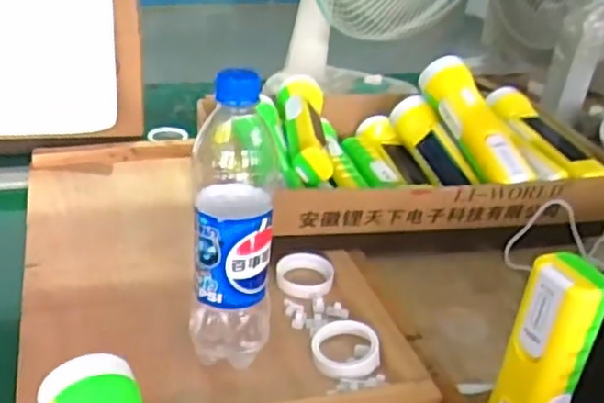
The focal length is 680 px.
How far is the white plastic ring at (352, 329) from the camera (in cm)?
53.8
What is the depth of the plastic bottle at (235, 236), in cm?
49.4
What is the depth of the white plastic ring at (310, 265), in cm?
63.6
